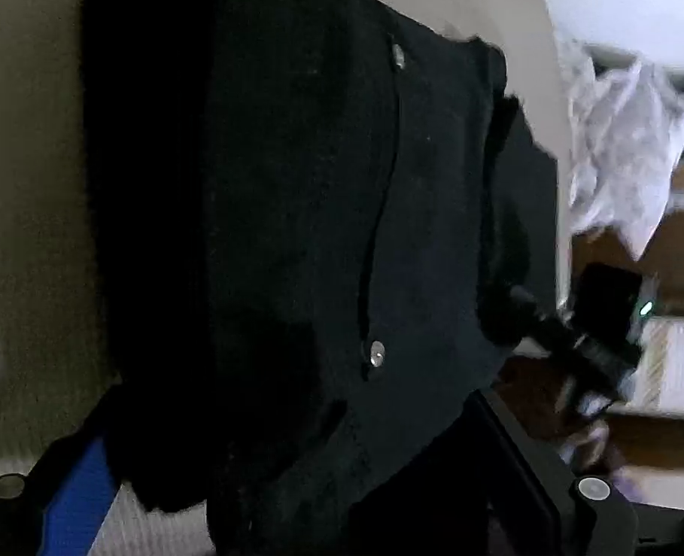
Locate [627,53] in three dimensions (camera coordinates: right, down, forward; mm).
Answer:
(877, -658, 1076)

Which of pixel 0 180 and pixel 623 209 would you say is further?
pixel 623 209

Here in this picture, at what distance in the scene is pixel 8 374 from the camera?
0.283ft

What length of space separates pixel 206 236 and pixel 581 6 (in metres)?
1.205

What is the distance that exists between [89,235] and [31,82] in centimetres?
4.2

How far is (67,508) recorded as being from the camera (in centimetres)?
6.4

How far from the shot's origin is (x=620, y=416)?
3.730m

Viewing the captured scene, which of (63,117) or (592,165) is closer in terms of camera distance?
(63,117)

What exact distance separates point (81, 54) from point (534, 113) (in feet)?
1.918

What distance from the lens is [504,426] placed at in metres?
0.091

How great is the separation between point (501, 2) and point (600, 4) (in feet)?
2.347

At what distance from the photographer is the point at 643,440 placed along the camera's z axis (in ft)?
11.650

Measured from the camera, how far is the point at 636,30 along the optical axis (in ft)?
3.086

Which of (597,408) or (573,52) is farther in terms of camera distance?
(573,52)

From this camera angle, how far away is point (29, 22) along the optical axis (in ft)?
0.268

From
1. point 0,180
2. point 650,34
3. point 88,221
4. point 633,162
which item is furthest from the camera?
point 633,162

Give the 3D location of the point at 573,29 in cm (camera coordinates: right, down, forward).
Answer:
(64.1, -65.8, 100.8)

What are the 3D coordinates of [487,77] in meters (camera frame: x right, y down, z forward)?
(0.106, -0.142, 0.297)

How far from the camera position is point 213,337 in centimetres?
9.6

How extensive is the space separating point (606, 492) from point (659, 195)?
1.571 meters

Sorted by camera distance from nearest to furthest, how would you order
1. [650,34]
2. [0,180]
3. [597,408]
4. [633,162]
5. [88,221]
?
[0,180], [88,221], [597,408], [650,34], [633,162]

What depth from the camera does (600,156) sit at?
116.2 centimetres

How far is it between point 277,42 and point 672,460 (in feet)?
16.091
